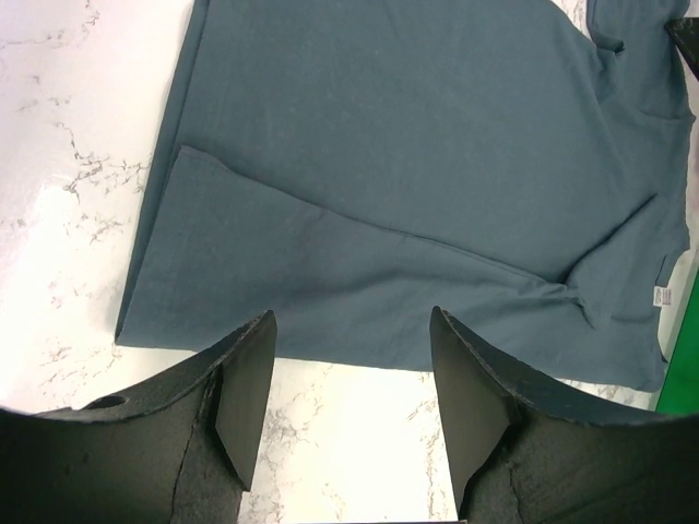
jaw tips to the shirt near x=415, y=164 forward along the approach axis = 20.5cm
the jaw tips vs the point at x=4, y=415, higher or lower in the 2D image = higher
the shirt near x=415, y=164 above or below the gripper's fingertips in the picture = above
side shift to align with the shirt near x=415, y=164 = right by 5.1cm
